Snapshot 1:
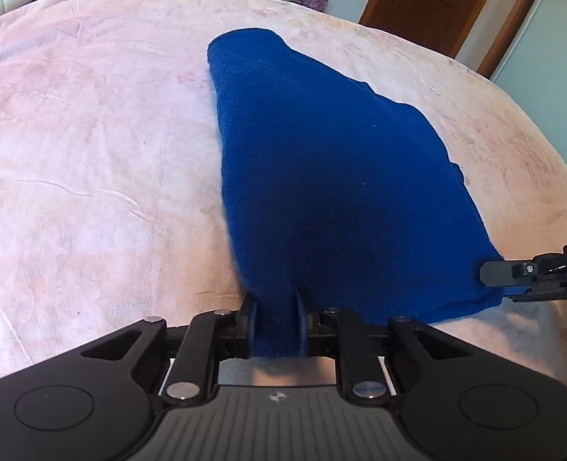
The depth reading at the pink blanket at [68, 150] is 7 inches.
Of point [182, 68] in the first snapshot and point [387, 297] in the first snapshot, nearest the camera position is point [387, 297] in the first snapshot.
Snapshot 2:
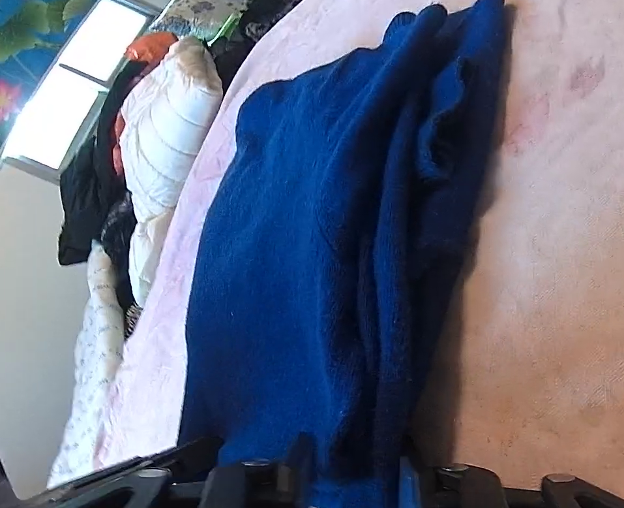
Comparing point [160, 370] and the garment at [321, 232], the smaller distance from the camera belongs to the garment at [321, 232].
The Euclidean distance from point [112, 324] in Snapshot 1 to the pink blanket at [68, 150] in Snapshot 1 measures 5 inches.
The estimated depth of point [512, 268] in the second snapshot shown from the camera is 6 inches.
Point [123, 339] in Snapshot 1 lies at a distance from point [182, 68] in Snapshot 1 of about 11 inches.
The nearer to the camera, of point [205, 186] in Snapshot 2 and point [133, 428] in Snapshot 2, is point [133, 428] in Snapshot 2.
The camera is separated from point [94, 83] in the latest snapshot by 86 inches.
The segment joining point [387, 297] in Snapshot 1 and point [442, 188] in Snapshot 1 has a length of 4 inches.
